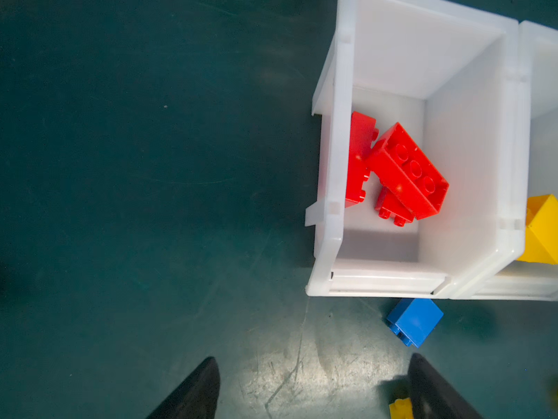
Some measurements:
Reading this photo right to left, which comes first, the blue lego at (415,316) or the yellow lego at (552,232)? the yellow lego
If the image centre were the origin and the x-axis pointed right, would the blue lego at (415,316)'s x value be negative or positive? positive
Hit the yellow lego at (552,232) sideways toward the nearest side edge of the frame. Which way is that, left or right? right
